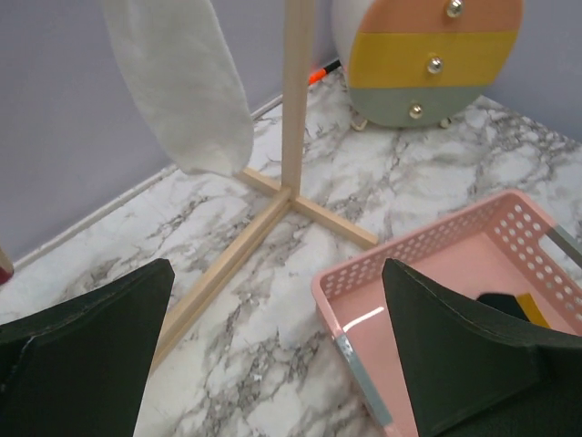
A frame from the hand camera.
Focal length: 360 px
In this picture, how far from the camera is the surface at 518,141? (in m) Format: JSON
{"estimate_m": 0.607}
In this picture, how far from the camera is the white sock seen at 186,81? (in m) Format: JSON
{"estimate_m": 0.214}
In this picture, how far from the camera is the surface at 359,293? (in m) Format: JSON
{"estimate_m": 0.434}
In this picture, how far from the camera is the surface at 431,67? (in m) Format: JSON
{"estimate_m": 0.488}
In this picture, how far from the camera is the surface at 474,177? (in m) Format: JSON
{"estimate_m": 0.556}
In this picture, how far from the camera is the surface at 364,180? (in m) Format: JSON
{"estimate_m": 0.546}
